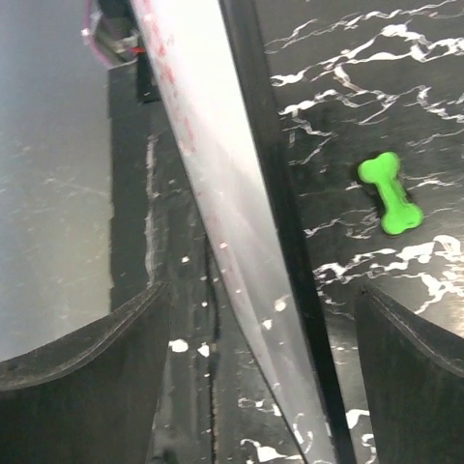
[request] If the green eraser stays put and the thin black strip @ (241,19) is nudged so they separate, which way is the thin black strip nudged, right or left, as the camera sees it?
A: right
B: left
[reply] B
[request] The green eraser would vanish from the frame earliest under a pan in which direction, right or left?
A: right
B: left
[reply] B
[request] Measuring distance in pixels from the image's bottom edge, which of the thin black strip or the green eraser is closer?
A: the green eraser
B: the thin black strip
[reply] A
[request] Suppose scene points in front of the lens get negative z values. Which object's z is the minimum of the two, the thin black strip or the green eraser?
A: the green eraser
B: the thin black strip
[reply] A
